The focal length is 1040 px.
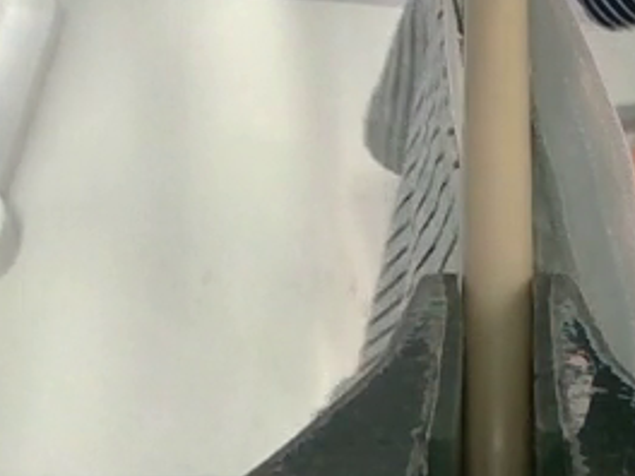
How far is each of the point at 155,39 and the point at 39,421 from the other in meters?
0.27

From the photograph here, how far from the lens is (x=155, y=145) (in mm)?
648

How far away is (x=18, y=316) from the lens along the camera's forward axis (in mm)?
574

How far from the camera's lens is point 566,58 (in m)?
0.17

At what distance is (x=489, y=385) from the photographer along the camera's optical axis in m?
0.10

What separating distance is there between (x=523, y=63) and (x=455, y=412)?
7.6 cm

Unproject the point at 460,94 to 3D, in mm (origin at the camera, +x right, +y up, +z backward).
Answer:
(22, 22, -158)

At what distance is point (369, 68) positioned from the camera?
700mm

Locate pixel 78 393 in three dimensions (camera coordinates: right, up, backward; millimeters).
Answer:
(-114, -75, -552)

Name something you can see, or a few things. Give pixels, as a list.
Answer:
- grey-and-white striped underwear [422,140]
- wooden hanger [499,68]

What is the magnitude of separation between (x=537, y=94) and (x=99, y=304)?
443 mm

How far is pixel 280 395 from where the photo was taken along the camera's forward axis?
1.821 feet

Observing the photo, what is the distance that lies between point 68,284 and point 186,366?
80mm

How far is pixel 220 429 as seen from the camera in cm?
54.3

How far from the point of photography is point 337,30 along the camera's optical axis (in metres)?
0.72
